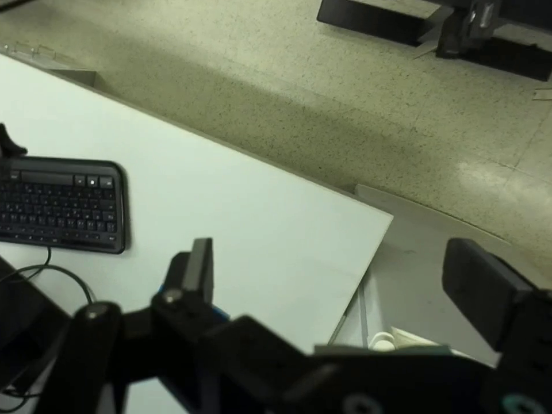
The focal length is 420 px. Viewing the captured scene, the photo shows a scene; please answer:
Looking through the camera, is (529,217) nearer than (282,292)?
No

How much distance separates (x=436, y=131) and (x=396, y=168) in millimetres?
166

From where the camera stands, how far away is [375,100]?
1.373 m

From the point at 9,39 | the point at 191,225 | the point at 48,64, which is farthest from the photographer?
the point at 9,39

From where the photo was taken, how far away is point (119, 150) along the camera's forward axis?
0.708m

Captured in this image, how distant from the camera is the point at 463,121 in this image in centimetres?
135.1

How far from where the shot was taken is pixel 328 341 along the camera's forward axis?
2.412 ft

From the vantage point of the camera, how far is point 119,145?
70.5 centimetres

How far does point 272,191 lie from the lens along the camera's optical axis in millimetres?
682

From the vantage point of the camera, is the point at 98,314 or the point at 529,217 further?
the point at 529,217

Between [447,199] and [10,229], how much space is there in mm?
1241

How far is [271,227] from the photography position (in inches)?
27.53

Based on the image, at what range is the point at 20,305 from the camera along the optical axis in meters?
0.828

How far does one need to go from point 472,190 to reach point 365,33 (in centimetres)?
60.0

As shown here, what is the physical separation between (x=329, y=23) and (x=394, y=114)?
0.349 m

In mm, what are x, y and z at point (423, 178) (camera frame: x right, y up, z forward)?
(480, 93, 1411)

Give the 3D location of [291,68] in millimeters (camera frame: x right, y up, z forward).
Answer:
(48, 455, 1388)

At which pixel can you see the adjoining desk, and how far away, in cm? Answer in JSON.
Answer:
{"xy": [227, 219], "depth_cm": 70.9}
